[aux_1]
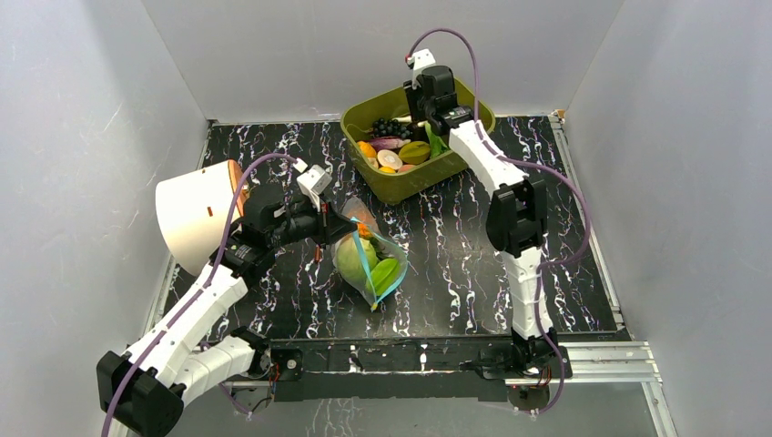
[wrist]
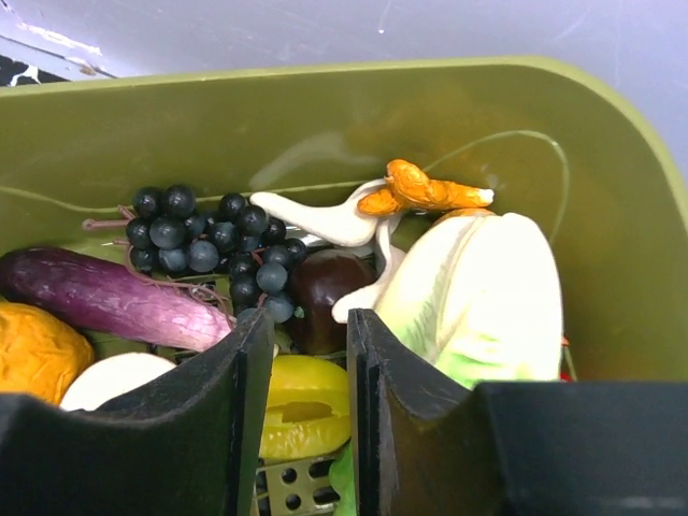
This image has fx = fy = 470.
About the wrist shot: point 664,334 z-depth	23 cm
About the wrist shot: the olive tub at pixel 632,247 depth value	24 cm
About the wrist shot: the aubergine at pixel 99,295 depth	26 cm
